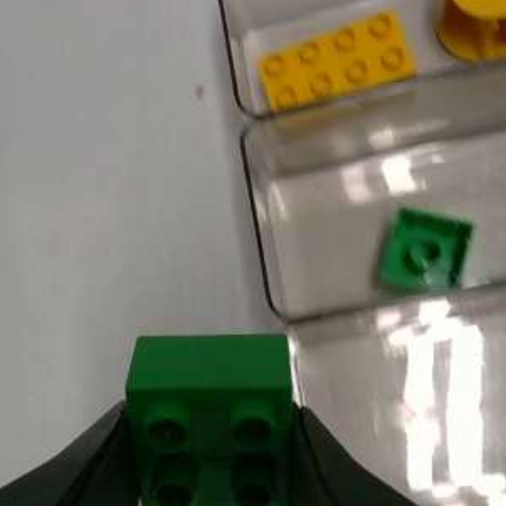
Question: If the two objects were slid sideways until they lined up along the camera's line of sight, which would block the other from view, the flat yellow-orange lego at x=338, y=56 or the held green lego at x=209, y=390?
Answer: The held green lego.

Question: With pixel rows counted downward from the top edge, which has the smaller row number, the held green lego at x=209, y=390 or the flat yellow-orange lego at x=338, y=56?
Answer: The flat yellow-orange lego.

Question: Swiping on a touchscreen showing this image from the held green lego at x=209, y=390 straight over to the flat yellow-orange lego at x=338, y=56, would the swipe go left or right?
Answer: Right.

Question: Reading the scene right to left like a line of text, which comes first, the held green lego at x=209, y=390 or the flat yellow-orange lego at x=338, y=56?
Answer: The flat yellow-orange lego.

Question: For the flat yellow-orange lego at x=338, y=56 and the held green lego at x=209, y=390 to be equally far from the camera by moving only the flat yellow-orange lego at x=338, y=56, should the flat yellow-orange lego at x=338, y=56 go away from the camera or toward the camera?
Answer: Toward the camera.

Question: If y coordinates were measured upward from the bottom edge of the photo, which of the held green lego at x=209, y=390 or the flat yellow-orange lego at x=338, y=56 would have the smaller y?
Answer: The held green lego.

